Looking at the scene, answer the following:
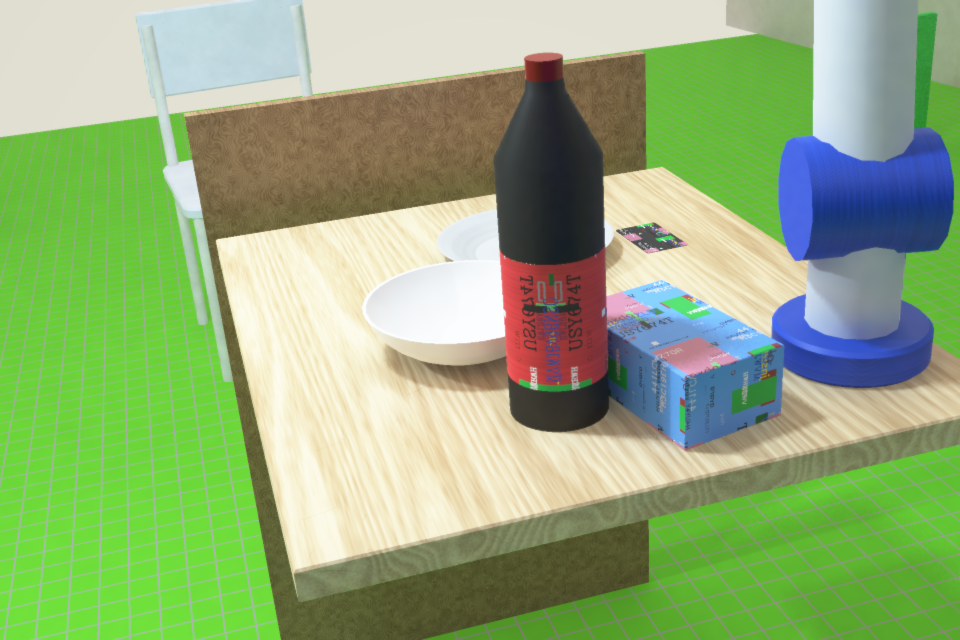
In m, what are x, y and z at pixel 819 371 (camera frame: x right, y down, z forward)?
(0.301, 0.046, 1.003)

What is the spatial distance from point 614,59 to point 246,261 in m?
0.604

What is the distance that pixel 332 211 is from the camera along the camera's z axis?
5.155ft

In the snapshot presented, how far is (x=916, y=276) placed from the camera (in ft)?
10.191

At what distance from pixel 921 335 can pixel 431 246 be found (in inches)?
23.48

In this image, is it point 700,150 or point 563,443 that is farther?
point 700,150

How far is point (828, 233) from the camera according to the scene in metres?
0.952

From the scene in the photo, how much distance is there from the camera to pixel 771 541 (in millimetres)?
2092

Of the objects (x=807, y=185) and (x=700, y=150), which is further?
(x=700, y=150)

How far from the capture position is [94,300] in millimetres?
3356

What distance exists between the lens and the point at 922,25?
3.971 metres

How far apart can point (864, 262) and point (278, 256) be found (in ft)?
2.330

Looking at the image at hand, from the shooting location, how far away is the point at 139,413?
2706 mm

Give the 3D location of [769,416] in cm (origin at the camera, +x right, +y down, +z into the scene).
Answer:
(24.6, 8.2, 95.9)

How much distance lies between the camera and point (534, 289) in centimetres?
91.3

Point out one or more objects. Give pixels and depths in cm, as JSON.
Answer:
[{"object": "bottle", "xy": [552, 256], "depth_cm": 89.7}, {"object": "bowl", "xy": [442, 313], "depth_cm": 118.0}]

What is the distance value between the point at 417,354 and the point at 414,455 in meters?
0.130

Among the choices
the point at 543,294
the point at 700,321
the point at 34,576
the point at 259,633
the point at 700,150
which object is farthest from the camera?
the point at 700,150
